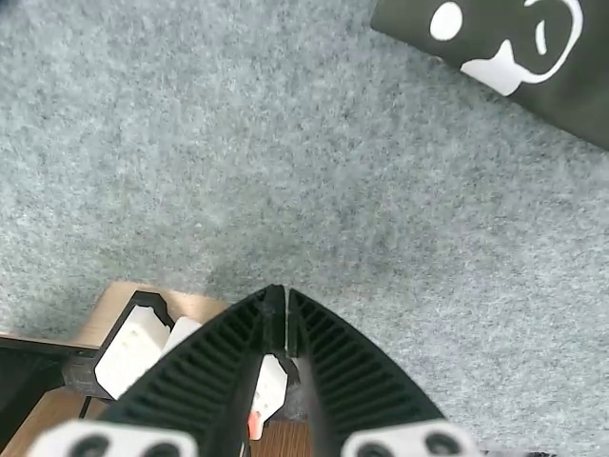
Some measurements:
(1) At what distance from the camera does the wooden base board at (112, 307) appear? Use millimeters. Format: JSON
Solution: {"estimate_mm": 246}
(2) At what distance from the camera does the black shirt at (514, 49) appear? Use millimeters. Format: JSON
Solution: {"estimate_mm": 144}
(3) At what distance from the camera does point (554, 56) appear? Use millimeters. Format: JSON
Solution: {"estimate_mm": 146}
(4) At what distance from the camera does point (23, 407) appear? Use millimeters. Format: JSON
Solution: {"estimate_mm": 247}
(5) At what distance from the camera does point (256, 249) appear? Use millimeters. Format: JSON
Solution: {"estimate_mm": 212}
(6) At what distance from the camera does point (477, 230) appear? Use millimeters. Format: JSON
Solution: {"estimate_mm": 199}
